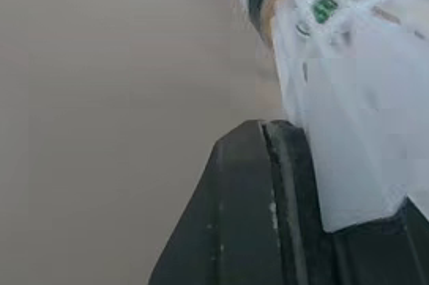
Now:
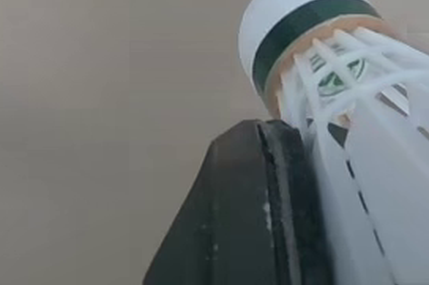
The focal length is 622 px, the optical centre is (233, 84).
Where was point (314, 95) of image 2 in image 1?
moved
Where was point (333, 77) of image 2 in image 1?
moved
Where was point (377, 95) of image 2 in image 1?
moved
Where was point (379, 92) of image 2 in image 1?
moved
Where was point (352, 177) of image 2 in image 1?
moved
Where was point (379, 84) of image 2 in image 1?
moved
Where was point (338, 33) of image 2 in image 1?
moved
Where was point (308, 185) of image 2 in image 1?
on the gripper
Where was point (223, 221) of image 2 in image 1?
on the gripper
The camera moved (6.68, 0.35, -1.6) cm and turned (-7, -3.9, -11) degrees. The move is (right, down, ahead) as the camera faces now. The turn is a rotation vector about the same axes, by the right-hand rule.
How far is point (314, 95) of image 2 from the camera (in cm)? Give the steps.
In image 1: it moved, so can't triangulate
Estimated depth ~ 9.0 cm
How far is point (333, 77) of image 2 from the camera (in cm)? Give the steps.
In image 1: it moved, so can't triangulate
Estimated depth ~ 9.2 cm
